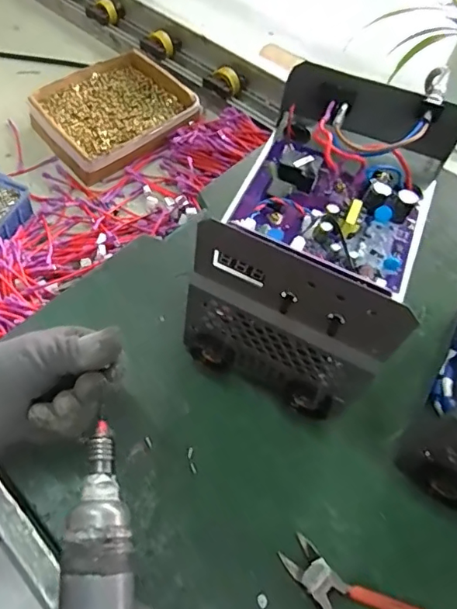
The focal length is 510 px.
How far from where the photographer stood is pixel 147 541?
0.419m

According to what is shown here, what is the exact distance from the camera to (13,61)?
2.690 ft

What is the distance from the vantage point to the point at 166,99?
765mm

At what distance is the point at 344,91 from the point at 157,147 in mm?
366

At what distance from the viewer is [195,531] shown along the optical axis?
1.404 ft

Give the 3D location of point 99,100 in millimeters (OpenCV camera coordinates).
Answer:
(-206, -327, 750)

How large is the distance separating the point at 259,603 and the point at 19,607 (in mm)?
221

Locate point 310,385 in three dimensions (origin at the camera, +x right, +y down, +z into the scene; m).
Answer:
(0.064, 0.062, 0.440)

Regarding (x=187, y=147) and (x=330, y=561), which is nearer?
(x=330, y=561)

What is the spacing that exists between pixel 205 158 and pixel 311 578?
50.8 cm

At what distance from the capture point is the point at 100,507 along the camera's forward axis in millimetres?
303

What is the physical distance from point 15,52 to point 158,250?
1.909 feet

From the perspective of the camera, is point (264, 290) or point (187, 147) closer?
point (264, 290)

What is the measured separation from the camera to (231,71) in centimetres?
75.7

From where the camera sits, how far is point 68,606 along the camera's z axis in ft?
0.925

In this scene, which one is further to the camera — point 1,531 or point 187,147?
point 187,147

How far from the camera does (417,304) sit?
1.802 ft

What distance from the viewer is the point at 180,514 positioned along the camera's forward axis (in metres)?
0.432

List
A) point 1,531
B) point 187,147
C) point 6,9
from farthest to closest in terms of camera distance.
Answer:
point 6,9
point 187,147
point 1,531

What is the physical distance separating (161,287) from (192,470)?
17.9 cm

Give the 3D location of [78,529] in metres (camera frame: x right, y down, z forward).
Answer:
(-0.085, 0.122, 0.294)

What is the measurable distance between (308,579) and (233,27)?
762mm

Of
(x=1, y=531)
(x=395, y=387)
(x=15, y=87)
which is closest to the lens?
(x=1, y=531)
